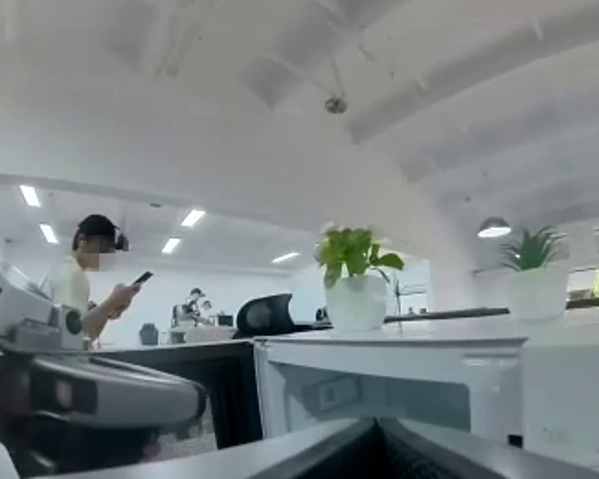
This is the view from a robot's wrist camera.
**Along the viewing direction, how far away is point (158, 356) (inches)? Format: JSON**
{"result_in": 12.6}

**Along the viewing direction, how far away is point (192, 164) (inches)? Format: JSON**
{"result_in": 113.5}

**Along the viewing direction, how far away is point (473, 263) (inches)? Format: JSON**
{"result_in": 198.8}

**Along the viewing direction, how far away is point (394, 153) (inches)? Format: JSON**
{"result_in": 164.7}

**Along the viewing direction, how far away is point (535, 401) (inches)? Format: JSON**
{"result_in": 3.4}

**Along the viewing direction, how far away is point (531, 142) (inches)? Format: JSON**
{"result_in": 117.6}

